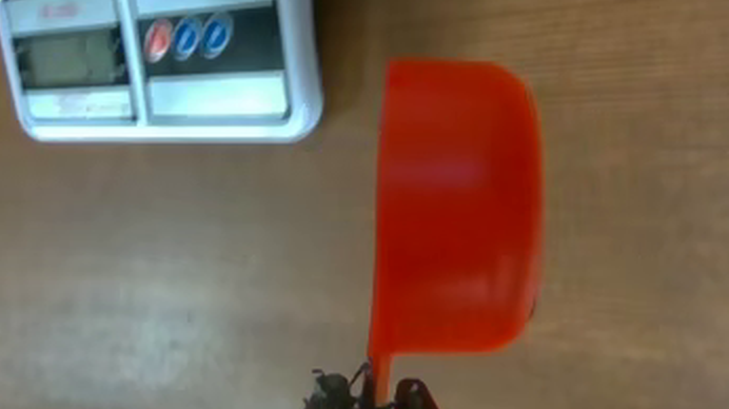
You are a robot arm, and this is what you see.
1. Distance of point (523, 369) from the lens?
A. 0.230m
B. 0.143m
A. 0.230m
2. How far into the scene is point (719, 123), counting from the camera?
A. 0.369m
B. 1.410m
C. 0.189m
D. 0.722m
C. 0.189m
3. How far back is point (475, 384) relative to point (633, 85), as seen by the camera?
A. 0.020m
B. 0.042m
B. 0.042m
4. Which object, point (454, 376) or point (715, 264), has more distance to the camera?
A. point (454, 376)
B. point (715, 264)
A. point (454, 376)
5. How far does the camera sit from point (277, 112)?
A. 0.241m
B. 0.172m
A. 0.241m
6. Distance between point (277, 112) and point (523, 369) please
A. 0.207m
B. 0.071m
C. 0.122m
C. 0.122m
